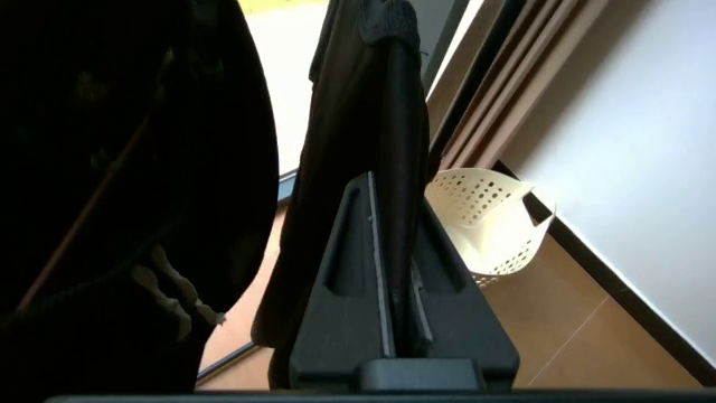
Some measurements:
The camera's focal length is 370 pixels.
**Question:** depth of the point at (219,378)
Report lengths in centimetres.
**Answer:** That's 103.6 cm.

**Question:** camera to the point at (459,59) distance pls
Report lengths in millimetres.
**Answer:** The point at (459,59) sits about 1125 mm away.

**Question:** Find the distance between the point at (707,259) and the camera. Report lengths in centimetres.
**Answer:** Around 109.8 cm.

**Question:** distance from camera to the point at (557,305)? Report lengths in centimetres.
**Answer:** Maybe 137.7 cm.

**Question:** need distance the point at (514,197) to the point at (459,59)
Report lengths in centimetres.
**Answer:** Estimated: 52.6 cm.

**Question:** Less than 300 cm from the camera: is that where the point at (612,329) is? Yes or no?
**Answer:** Yes

